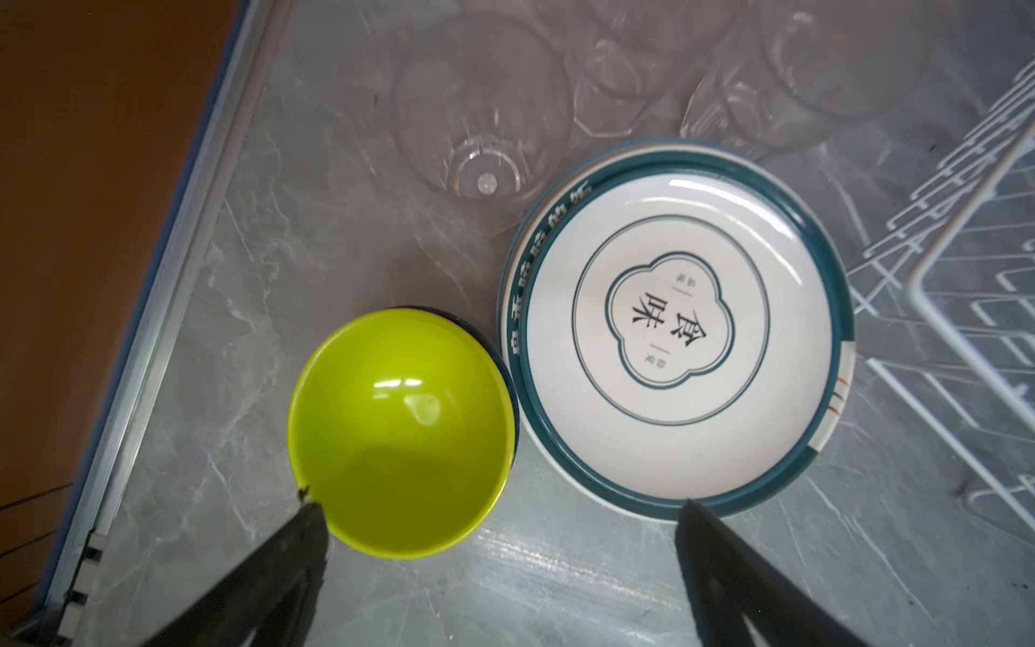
Input: Should the plate at (x=677, y=335) be slid right or left to be centred horizontally, assuming the camera doesn't move?
Output: left
Input: With the gripper camera view in mind, would the green bowl at (x=404, y=403) be narrower than 8.5 centimeters? Write 1 for yes and 0 for no.
Output: 0
Input: Which direction, right or left, gets the green bowl at (x=404, y=403) over to the plate at (x=677, y=335)?
Output: right
